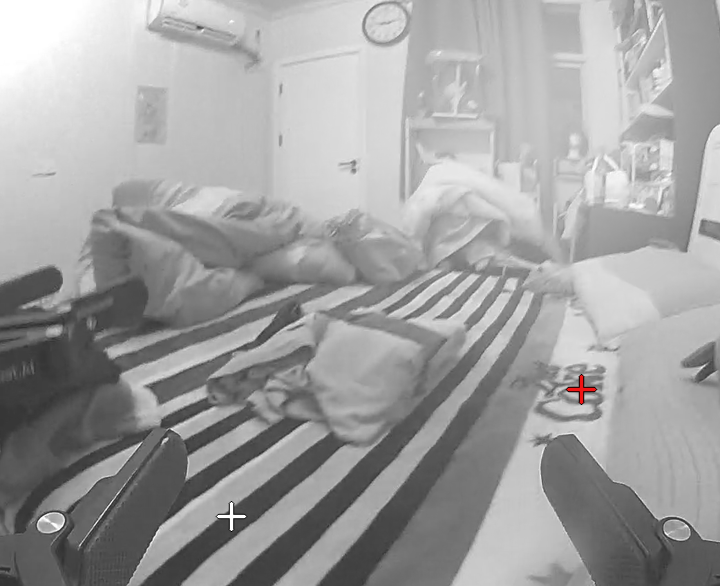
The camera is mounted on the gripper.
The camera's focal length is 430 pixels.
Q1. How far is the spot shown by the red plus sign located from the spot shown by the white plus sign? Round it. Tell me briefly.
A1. Around 55cm.

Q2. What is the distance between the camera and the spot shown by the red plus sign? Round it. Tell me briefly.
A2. Close to 62cm.

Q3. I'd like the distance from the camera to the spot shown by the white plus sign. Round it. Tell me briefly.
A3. Somewhere near 37cm.

